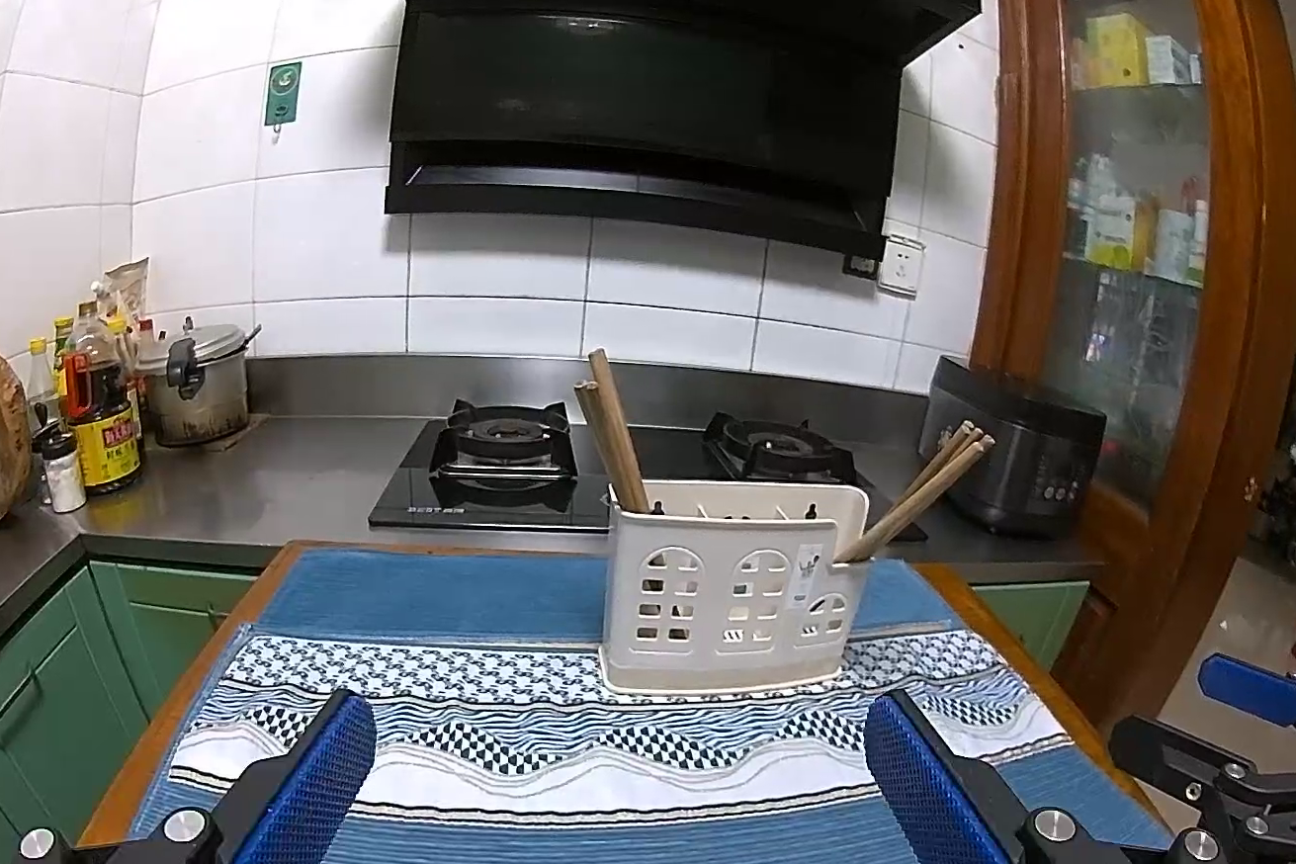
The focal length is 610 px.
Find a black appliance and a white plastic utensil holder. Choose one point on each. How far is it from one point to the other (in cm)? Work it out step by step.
Black appliance: at (693, 54), depth: about 79.5 cm
White plastic utensil holder: at (732, 590), depth: about 40.3 cm
Difference in the image plane: about 82.9 cm
Depth difference = 79.5 - 40.3 = 39.2 cm
Total distance = sqrt(difference in the image plane^2 + depth difference^2) = sqrt(82.9^2 + 39.2^2) = 91.7 cm
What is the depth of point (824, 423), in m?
1.180
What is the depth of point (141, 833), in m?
0.244
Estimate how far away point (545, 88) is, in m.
0.805
